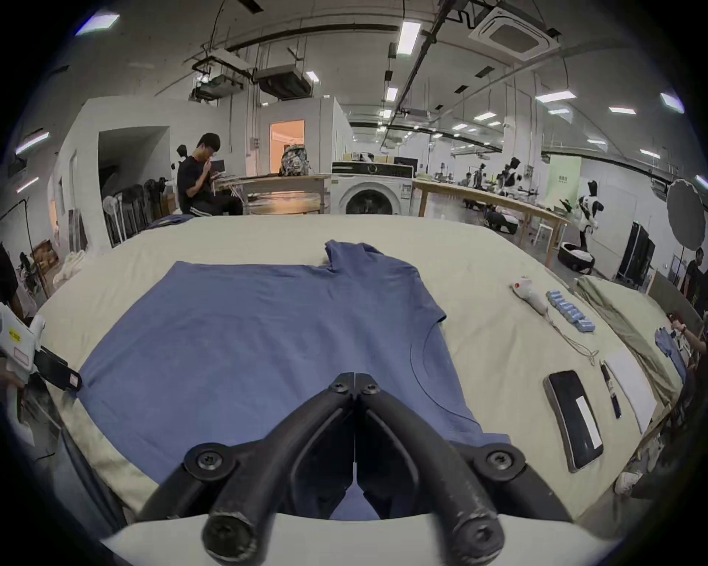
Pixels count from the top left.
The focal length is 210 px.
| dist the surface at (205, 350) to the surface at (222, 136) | 6.8m |
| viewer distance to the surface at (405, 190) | 1.4m |
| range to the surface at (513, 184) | 3.0m |
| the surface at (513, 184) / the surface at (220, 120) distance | 7.5m |
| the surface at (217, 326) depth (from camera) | 0.3m |
